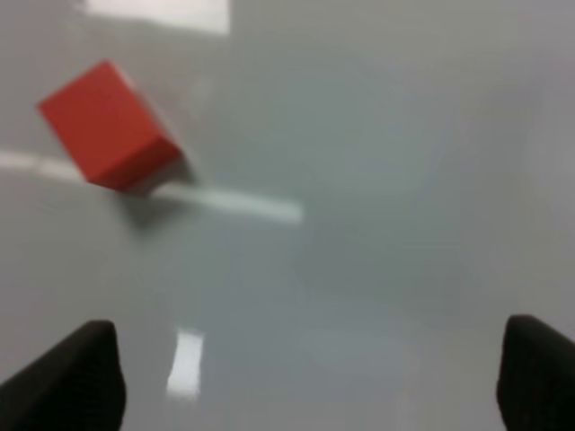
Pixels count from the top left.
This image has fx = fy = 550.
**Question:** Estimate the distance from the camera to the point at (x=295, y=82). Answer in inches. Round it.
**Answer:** Along the camera's viewing axis, the point at (x=295, y=82) is 13 inches out.

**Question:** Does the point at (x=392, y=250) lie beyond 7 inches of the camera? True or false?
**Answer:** true

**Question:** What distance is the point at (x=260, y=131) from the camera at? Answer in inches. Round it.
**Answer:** The estimated depth of the point at (x=260, y=131) from the camera is 13 inches.

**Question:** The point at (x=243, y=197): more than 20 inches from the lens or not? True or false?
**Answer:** false

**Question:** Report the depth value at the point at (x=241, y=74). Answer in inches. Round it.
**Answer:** From where the picture was taken, the point at (x=241, y=74) is about 13 inches away.

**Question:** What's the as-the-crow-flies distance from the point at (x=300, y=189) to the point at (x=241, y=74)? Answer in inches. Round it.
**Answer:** In the real scene, the point at (x=300, y=189) and the point at (x=241, y=74) are separated by 3 inches, point to point.

